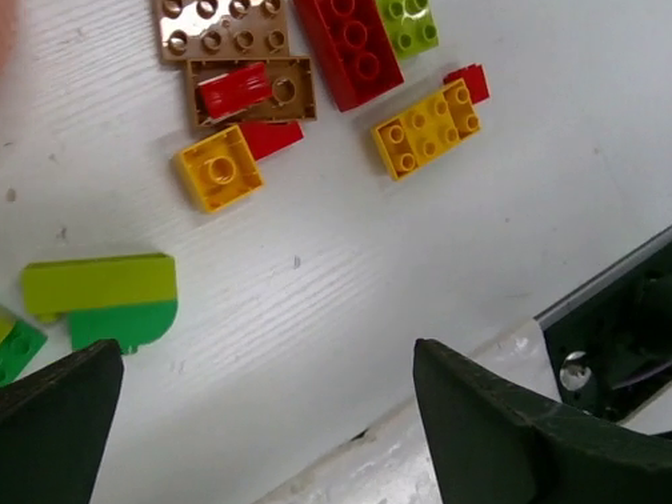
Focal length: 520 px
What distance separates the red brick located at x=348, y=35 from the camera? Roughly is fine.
26 cm from the camera.

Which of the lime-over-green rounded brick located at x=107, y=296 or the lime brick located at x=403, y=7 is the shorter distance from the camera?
Going with the lime-over-green rounded brick.

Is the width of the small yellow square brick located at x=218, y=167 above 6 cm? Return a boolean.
false

